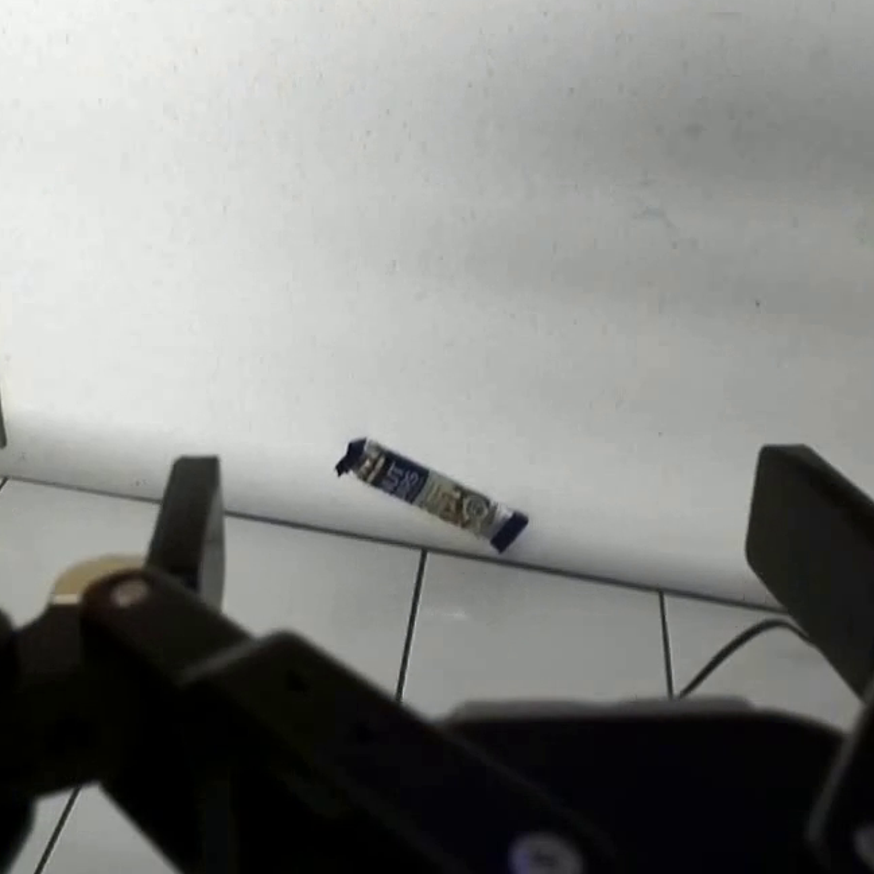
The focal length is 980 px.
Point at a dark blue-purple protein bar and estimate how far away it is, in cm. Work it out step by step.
Pixel: (396, 474)
Opposite edges: (346, 452), (518, 535)
Apparent size = sqrt((518 - 346)^2 + (535 - 452)^2) = 191 px
Real size ≈ 16.3 cm
Distance = focal length * real size / apparent size = 980 * 16.3 / 191 = 83.6 cm
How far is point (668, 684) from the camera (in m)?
0.766
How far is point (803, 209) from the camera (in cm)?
64.0
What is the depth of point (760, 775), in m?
0.086
